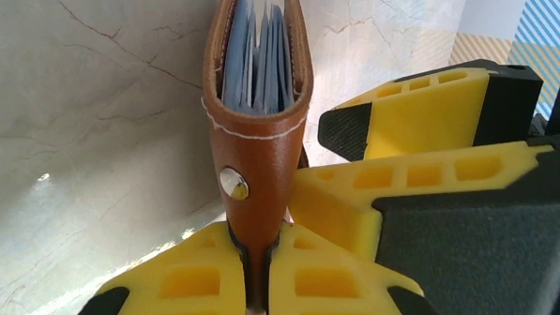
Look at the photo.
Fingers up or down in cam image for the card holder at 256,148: Up
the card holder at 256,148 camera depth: 7 cm
